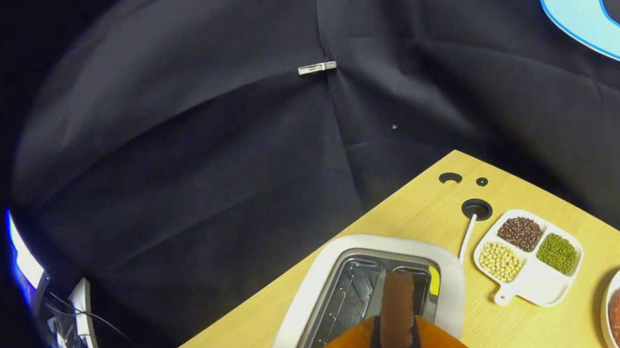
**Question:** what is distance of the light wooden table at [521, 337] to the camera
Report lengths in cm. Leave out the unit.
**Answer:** 17.9

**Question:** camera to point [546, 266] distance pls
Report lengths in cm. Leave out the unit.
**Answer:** 23.2

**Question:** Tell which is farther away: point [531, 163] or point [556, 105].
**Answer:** point [531, 163]

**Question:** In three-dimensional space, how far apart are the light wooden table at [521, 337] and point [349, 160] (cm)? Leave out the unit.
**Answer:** 73.0

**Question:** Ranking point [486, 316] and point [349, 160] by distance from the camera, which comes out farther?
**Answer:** point [349, 160]

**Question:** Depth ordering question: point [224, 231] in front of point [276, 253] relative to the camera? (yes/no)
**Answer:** yes

